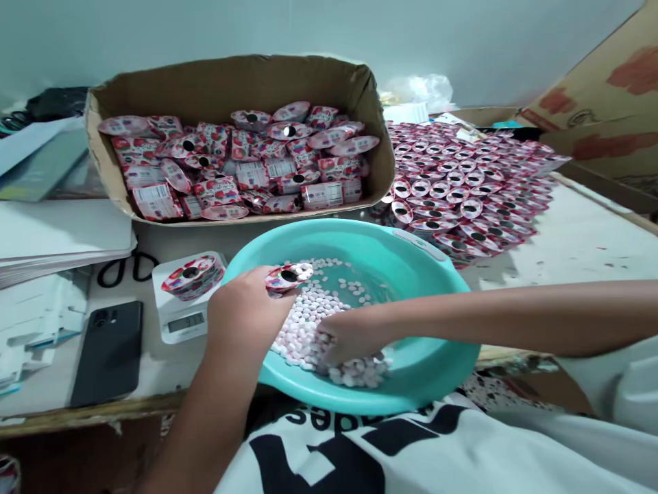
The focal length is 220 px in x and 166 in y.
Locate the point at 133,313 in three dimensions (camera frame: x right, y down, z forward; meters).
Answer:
(-0.323, 0.149, 0.299)

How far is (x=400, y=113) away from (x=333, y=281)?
91.4 cm

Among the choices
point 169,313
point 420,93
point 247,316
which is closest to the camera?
point 247,316

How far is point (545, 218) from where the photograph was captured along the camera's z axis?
2.050 ft

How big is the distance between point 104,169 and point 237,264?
32.2 cm

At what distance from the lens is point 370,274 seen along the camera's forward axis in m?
0.427

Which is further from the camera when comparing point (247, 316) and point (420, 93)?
point (420, 93)

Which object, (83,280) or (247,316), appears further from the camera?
(83,280)

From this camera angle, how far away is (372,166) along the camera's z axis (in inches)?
19.45

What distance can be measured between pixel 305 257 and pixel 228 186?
0.242 m

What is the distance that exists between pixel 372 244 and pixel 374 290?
0.111 m

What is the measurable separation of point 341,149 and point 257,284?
38.0 centimetres

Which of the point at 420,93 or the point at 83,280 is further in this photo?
the point at 420,93

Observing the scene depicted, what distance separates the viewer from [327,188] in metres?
0.448

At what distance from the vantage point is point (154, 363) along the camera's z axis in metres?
0.271

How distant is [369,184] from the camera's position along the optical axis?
20.54 inches

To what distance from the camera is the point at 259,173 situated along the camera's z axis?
443 mm

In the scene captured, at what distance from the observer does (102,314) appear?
0.953 feet

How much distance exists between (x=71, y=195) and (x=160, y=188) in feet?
0.658

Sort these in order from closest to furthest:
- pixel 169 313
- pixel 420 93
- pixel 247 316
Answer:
pixel 247 316, pixel 169 313, pixel 420 93

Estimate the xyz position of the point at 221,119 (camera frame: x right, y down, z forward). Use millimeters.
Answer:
(-237, -381, 438)

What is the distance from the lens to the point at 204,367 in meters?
0.181

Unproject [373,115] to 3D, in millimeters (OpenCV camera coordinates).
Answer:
(79, -326, 427)
